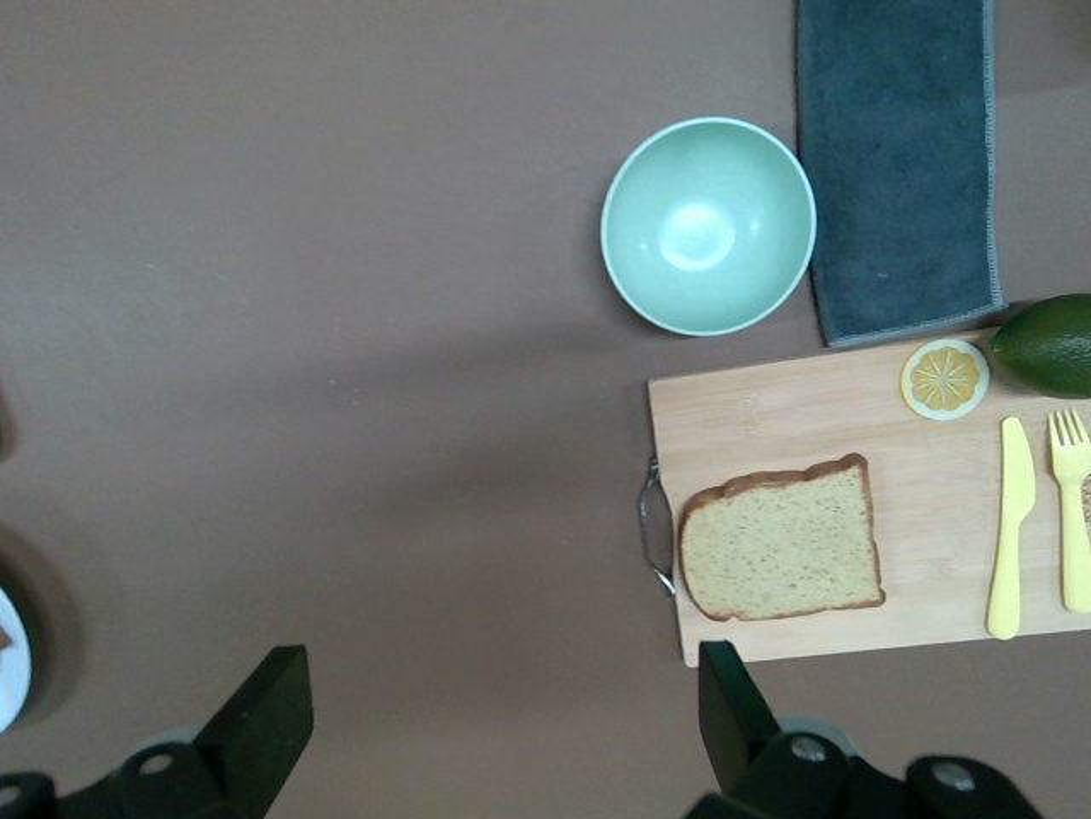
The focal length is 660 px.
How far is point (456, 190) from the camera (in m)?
0.471
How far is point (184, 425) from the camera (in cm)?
52.7
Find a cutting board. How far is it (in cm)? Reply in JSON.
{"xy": [796, 413], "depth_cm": 47.7}
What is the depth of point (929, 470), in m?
0.478
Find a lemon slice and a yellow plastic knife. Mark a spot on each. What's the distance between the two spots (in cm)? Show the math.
Lemon slice: pixel (945, 374), depth ≈ 45.9 cm
Yellow plastic knife: pixel (1016, 490), depth ≈ 47.4 cm
Offset across the image ≈ 10.3 cm
Depth offset = 47.4 - 45.9 = 1.5 cm
Distance = √(offset across the image² + depth offset²) = √(10.3² + 1.5²) = 10.4 cm
